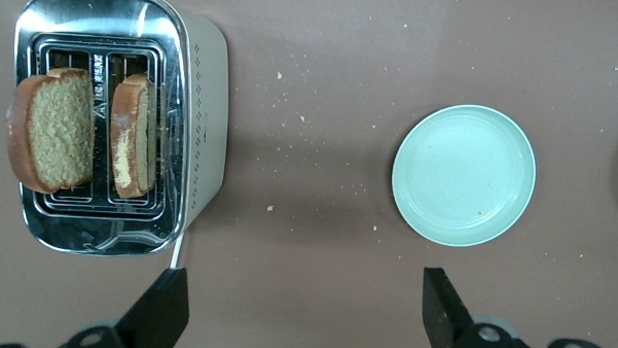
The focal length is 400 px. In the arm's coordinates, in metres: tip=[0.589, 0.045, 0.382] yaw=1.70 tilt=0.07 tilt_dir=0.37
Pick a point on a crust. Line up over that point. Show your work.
Crust: at (19, 112)
Going straight down, the gripper lands at: (320, 126)
Offset right in the image ≈ -0.231 m
Offset up in the image ≈ 0.052 m
Image right, in the arm's axes = (cos(yaw), sin(yaw)) = (cos(1.70), sin(1.70)) = (-0.129, 0.992)
Image up, in the arm's axes = (-sin(yaw), cos(yaw)) = (-0.992, -0.129)
Move = offset right · image right + offset up · image up = -0.231 · (-0.129, 0.992) + 0.052 · (-0.992, -0.129) = (-0.022, -0.236) m
Target = tip + move = (0.589, 0.045) + (-0.022, -0.236) = (0.567, -0.191) m
Length of the move = √((-0.022)² + (-0.236)²) = 0.237 m
Lined up before moving (within 0.02 m)? 0.237 ≥ 0.02, so no
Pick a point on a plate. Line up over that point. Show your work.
Plate: at (465, 162)
Going straight down, the gripper lands at: (320, 126)
Offset right in the image ≈ 0.201 m
Offset up in the image ≈ -0.054 m
Image right, in the arm's axes = (cos(yaw), sin(yaw)) = (cos(1.70), sin(1.70)) = (-0.129, 0.992)
Image up, in the arm's axes = (-sin(yaw), cos(yaw)) = (-0.992, -0.129)
Move = offset right · image right + offset up · image up = 0.201 · (-0.129, 0.992) + (-0.054) · (-0.992, -0.129) = (0.028, 0.206) m
Target = tip + move = (0.589, 0.045) + (0.028, 0.206) = (0.617, 0.251) m
Length of the move = √(0.028² + 0.206²) = 0.208 m
Lined up before moving (within 0.02 m)? 0.208 ≥ 0.02, so no
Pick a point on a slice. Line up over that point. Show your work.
Slice: at (48, 114)
Going straight down, the gripper lands at: (320, 126)
Offset right in the image ≈ -0.223 m
Offset up in the image ≈ 0.047 m
Image right, in the arm's axes = (cos(yaw), sin(yaw)) = (cos(1.70), sin(1.70)) = (-0.129, 0.992)
Image up, in the arm's axes = (-sin(yaw), cos(yaw)) = (-0.992, -0.129)
Move = offset right · image right + offset up · image up = -0.223 · (-0.129, 0.992) + 0.047 · (-0.992, -0.129) = (-0.018, -0.227) m
Target = tip + move = (0.589, 0.045) + (-0.018, -0.227) = (0.571, -0.182) m
Length of the move = √((-0.018)² + (-0.227)²) = 0.228 m
Lined up before moving (within 0.02 m)? 0.228 ≥ 0.02, so no
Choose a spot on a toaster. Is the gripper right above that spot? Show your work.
Toaster: at (113, 32)
Going straight down, the gripper lands at: (320, 126)
Offset right in the image ≈ -0.176 m
Offset up in the image ≈ 0.116 m
Image right, in the arm's axes = (cos(yaw), sin(yaw)) = (cos(1.70), sin(1.70)) = (-0.129, 0.992)
Image up, in the arm's axes = (-sin(yaw), cos(yaw)) = (-0.992, -0.129)
Move = offset right · image right + offset up · image up = -0.176 · (-0.129, 0.992) + 0.116 · (-0.992, -0.129) = (-0.092, -0.190) m
Target = tip + move = (0.589, 0.045) + (-0.092, -0.190) = (0.497, -0.145) m
Length of the move = √((-0.092)² + (-0.190)²) = 0.211 m
Lined up (within 0.02 m)? 0.211 ≥ 0.02, so no
